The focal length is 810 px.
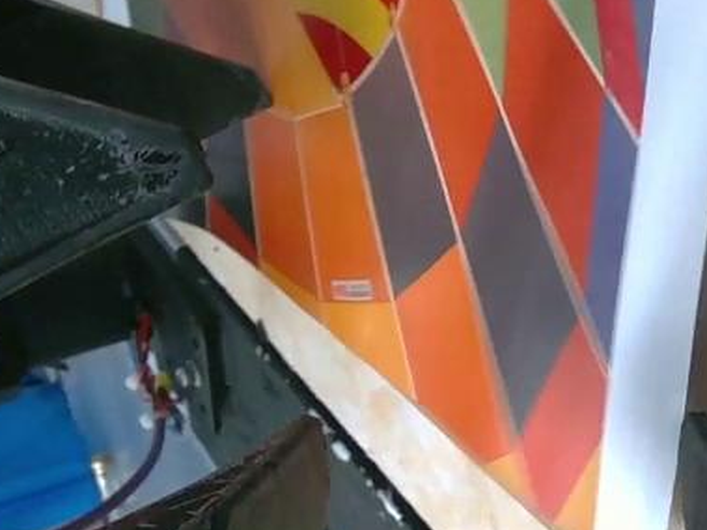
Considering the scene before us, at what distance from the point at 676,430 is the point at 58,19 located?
0.665 ft

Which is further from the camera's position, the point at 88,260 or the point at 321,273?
the point at 88,260

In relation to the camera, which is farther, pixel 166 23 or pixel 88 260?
pixel 88 260

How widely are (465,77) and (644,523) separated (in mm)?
99

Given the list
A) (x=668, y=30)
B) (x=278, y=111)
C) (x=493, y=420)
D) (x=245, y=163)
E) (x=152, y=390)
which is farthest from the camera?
(x=152, y=390)

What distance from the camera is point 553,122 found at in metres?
0.147

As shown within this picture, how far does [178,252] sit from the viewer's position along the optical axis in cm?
39.9

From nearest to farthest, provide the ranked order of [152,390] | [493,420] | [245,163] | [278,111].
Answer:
[493,420] < [278,111] < [245,163] < [152,390]

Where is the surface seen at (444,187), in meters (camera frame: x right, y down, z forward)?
(0.021, -0.017, 0.184)

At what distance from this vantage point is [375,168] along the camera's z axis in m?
0.211

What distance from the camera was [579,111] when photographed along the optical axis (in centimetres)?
14.0

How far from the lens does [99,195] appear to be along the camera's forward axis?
0.169 m

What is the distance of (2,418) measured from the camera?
0.844 metres

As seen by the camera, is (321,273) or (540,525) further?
(321,273)

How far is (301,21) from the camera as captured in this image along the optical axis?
226 millimetres

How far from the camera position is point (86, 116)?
6.49 inches

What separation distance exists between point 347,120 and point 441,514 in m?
0.122

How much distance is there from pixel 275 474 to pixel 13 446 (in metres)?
0.785

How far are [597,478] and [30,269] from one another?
12.1cm

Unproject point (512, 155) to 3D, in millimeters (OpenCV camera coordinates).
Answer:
(32, -22, 160)

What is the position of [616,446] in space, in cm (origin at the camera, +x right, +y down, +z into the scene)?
(5.3, 3.7, 15.5)

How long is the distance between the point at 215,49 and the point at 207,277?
0.122 metres

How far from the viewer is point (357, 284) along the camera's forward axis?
0.780 feet
